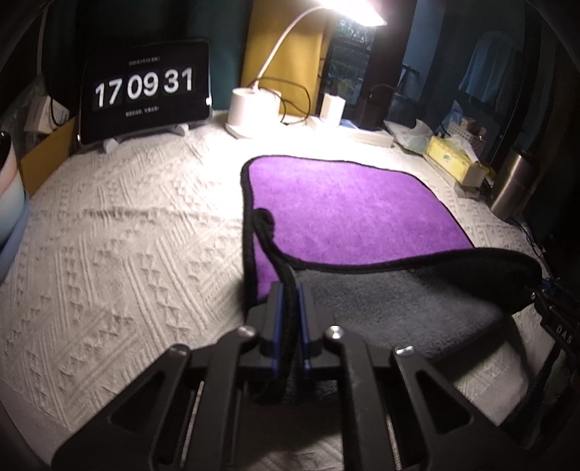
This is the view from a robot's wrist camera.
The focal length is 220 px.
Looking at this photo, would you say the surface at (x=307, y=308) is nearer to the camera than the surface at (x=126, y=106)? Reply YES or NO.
YES

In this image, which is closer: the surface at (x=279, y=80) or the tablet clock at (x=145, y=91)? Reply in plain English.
In the depth comparison of the surface at (x=279, y=80) and the tablet clock at (x=145, y=91), the closer one is the tablet clock at (x=145, y=91).

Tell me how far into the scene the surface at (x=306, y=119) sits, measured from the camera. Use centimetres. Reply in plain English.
The z-distance from the camera to the surface at (x=306, y=119) is 42.3 cm.

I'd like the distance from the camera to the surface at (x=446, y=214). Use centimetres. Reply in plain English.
In this image, the depth of the surface at (x=446, y=214) is roughly 27.4 cm.

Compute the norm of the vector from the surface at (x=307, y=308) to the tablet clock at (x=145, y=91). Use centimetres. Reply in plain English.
As the crow flies, the surface at (x=307, y=308) to the tablet clock at (x=145, y=91) is 41.1 cm.

